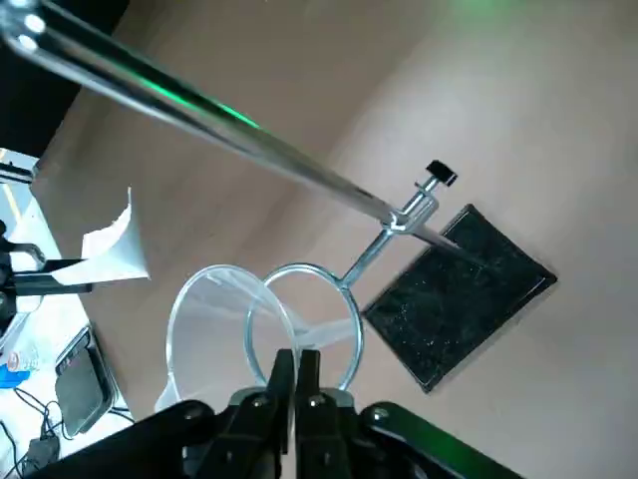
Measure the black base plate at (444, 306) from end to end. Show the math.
Actual size ≈ 20.1 cm
Edge pixels: (390, 348), (513, 242)
Size in pixels = sqrt((513 - 390)^2 + (348 - 242)^2) = 162 px
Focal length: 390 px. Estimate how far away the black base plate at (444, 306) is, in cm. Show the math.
Distance = focal length * actual size / size in pixels = 390 * 20.1 / 162 = 48.4 cm
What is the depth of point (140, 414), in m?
0.747
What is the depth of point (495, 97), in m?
0.498
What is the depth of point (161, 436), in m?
0.094
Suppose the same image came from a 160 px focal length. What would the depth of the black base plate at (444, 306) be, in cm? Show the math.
Distance = focal length * actual size / size in pixels = 160 * 20.1 / 162 = 19.9 cm
